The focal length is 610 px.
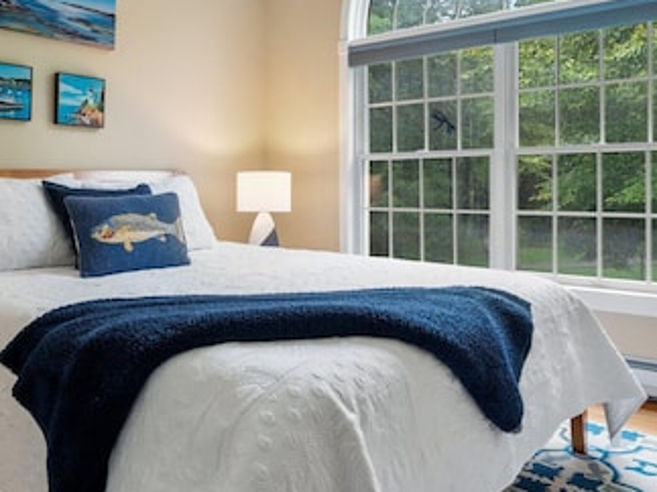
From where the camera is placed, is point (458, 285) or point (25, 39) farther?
point (25, 39)

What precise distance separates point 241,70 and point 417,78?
1225 mm

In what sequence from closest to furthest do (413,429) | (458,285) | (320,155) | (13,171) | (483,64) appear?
(413,429) < (458,285) < (13,171) < (483,64) < (320,155)

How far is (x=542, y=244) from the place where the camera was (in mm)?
3308

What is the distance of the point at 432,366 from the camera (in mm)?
1418

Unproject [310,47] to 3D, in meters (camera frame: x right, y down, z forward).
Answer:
(-0.13, -1.34, 3.97)

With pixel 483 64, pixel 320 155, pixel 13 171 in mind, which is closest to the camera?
pixel 13 171

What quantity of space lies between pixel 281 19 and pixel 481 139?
1677 mm

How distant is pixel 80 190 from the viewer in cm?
261

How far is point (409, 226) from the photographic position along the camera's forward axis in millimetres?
3798

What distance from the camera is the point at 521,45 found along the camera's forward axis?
3.25m

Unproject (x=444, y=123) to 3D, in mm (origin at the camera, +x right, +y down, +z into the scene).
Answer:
(684, -739, 3579)

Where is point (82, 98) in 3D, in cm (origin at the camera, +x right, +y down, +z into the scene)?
(-130, -78, 311)

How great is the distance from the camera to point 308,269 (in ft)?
7.78

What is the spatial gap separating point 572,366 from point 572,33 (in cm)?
181

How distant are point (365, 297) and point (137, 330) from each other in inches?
24.8

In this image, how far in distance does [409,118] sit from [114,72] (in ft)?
5.79

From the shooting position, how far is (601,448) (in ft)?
8.16

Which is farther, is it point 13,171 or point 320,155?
point 320,155

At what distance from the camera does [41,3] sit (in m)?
2.87

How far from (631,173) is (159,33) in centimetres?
270

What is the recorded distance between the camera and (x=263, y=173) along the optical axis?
12.1 feet

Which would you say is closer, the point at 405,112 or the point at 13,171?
the point at 13,171
